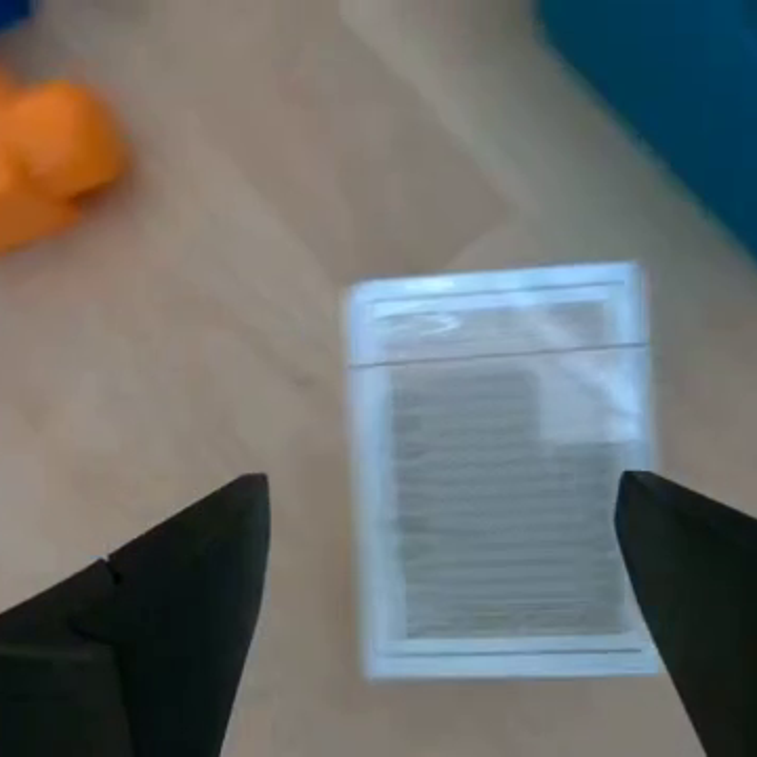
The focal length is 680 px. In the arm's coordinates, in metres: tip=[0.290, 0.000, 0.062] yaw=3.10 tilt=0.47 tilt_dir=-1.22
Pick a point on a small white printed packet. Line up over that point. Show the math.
Small white printed packet: at (499, 474)
Going straight down, the gripper lands at: (465, 474)
Error right in the picture ~ 0.009 m
Error up in the picture ~ 0.000 m
Picture right, in the arm's axes = (cos(yaw), sin(yaw)) = (cos(3.10), sin(3.10)) = (-0.999, 0.042)
Picture up, in the arm's axes = (-sin(yaw), cos(yaw)) = (-0.042, -0.999)
Move = error right * picture right + error up * picture up = 0.009 * (-0.999, 0.042) + 0.000 * (-0.042, -0.999) = (-0.009, 0.000) m
Target = tip + move = (0.290, 0.000) + (-0.009, 0.000) = (0.281, 0.000) m
Distance to move = sqrt((-0.009)**2 + 0.000**2) = 0.009 m
Lined up before moving (within 0.02 m)? 0.009 < 0.02, so yes
